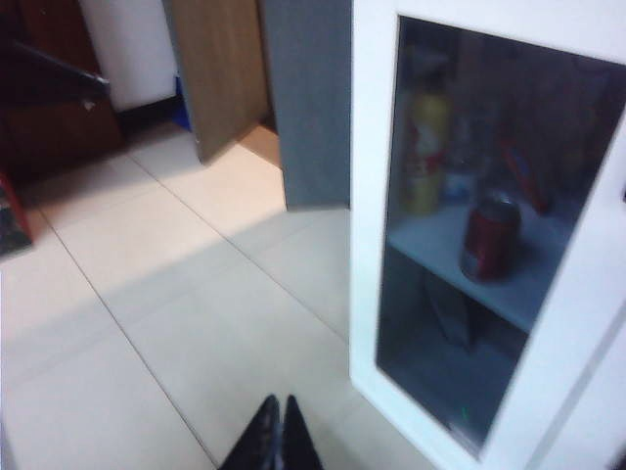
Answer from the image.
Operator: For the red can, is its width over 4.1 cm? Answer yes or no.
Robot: yes
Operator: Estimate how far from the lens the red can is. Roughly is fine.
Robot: 56 cm
